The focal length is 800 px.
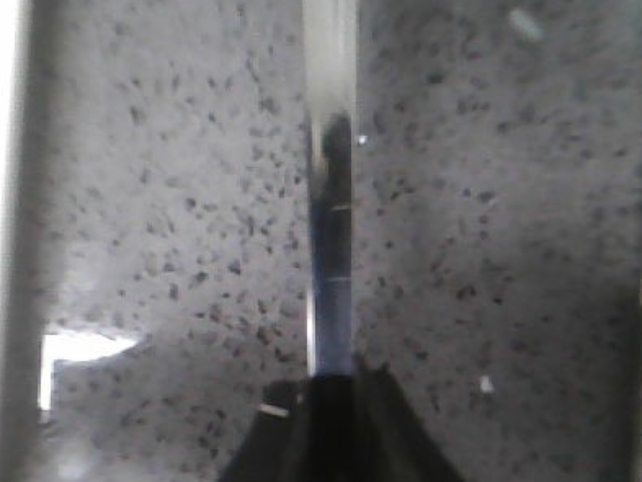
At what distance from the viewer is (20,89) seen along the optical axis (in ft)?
0.478

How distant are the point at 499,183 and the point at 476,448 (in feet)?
0.168

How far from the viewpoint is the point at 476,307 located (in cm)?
15.5

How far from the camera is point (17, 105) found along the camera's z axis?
14.5cm

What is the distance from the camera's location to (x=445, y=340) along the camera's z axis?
6.09 inches

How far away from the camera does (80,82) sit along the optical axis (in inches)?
5.82

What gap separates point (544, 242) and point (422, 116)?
34 millimetres

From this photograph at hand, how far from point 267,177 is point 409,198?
0.089 feet

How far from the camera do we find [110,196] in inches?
5.89

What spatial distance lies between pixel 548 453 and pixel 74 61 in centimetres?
11.6

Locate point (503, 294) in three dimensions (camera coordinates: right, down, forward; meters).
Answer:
(0.035, 0.010, 0.155)

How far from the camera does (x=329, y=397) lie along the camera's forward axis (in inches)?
4.82

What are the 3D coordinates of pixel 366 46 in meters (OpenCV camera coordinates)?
(0.009, -0.036, 0.150)

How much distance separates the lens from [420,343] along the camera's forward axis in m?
0.155

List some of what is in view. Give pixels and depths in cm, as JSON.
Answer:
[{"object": "slim shiny metal utensil", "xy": [329, 126], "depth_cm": 12.8}]
